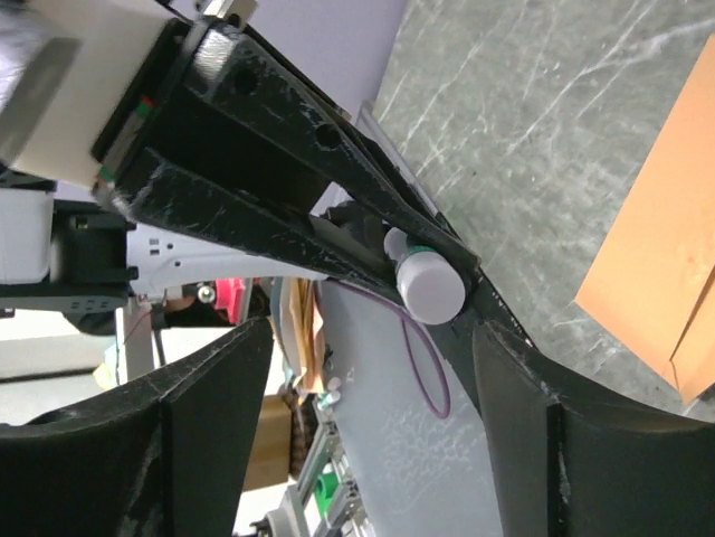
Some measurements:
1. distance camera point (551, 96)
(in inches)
17.0 inches
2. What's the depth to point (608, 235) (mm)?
380 millimetres
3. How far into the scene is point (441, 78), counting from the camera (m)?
0.588 metres
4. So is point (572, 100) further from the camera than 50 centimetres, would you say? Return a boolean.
false
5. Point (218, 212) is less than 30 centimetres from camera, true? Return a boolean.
true
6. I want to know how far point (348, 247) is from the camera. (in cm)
18.6 centimetres
